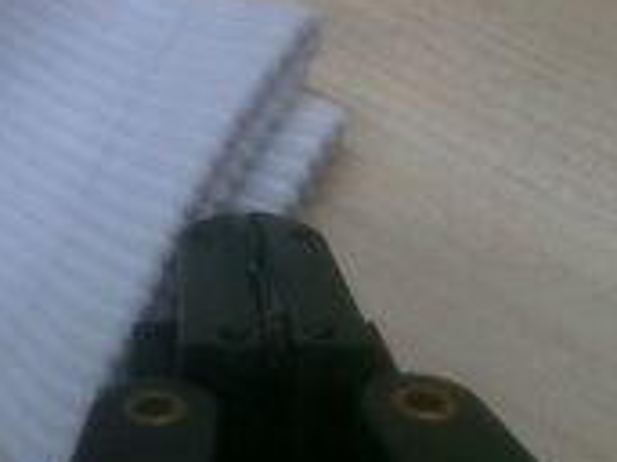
1. i need the depth for pixel column 110, row 341
Reply in plain English.
Maybe 8.8 cm.
2. i need the depth for pixel column 366, row 81
Reply in plain English.
Maybe 12.3 cm.
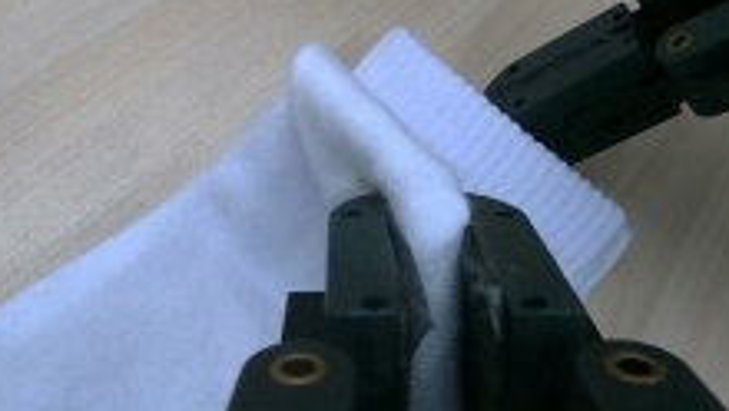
3. i need the depth for pixel column 233, row 1
Reply in plain English.
Maybe 18.2 cm.
4. i need the depth for pixel column 448, row 309
Reply in plain English.
Maybe 9.4 cm.
